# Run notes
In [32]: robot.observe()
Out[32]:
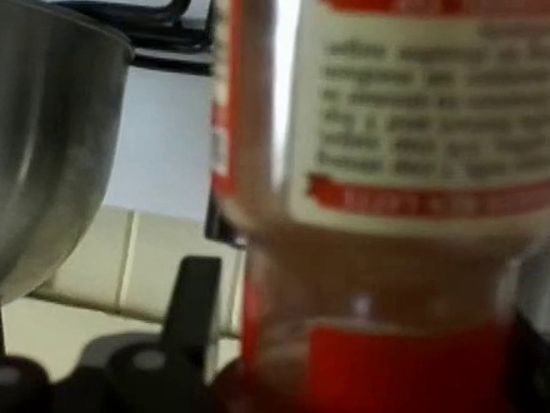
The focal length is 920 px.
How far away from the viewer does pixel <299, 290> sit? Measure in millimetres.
113 millimetres
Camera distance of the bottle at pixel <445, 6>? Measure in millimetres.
98 millimetres
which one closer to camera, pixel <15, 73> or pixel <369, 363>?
Pixel <369, 363>
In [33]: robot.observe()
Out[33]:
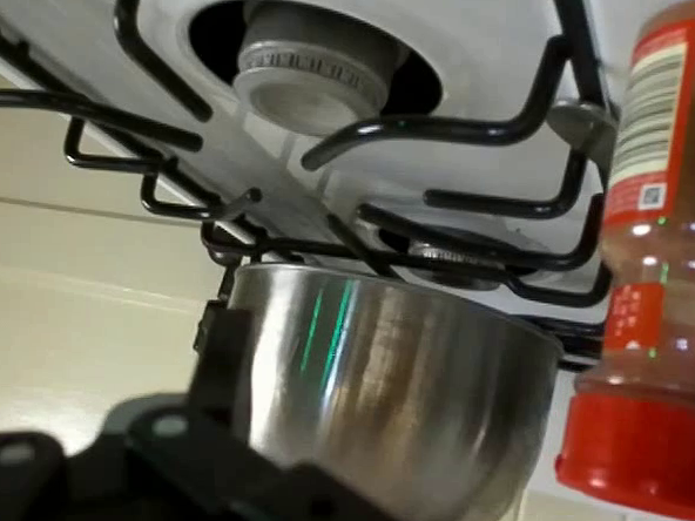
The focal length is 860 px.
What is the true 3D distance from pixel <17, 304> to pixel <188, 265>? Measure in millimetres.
282 millimetres
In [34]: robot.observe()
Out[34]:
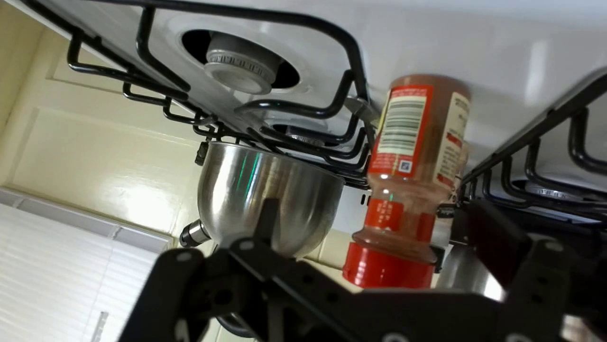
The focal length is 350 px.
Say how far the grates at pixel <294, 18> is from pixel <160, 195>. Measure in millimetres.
952 millimetres
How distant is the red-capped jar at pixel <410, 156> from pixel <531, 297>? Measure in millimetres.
97 millimetres
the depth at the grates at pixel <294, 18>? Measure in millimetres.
163 millimetres
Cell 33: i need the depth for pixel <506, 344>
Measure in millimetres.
436 millimetres
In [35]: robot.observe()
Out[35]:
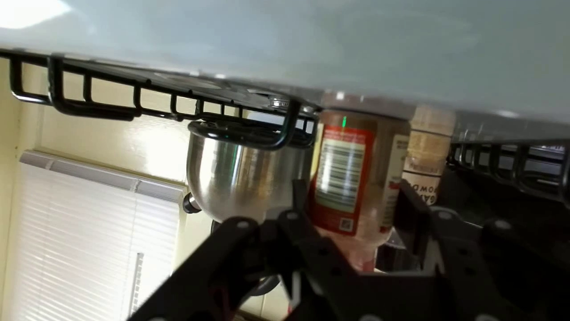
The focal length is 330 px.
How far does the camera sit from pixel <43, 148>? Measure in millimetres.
1203 millimetres
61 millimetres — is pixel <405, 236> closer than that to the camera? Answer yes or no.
No
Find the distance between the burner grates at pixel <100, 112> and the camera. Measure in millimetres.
187 millimetres
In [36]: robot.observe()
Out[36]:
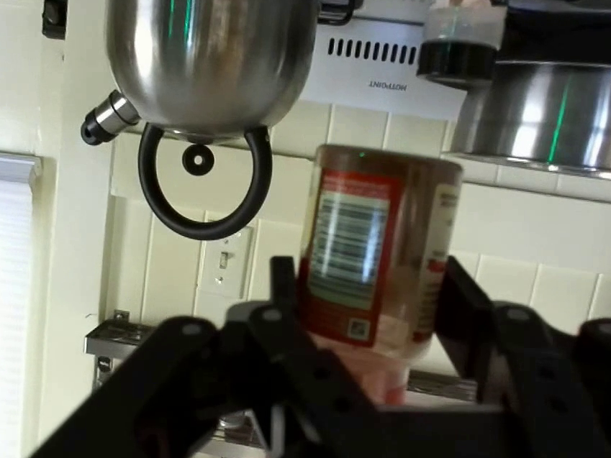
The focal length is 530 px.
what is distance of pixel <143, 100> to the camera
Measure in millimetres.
439 millimetres
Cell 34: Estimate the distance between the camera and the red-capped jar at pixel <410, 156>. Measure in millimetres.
173 millimetres
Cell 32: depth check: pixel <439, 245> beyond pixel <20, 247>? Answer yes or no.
No
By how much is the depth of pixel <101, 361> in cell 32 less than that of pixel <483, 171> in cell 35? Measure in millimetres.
164 millimetres
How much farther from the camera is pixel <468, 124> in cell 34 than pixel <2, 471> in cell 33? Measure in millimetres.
129 millimetres
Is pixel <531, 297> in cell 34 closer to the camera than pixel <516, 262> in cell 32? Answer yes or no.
Yes
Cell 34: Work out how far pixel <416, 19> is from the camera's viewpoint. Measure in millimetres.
138 millimetres
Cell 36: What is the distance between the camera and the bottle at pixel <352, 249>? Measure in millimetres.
141 millimetres
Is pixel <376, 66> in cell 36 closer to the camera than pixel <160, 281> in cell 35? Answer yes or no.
Yes
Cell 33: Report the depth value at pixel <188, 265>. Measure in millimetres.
1092 millimetres
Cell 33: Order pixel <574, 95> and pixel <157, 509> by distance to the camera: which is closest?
Pixel <157, 509>
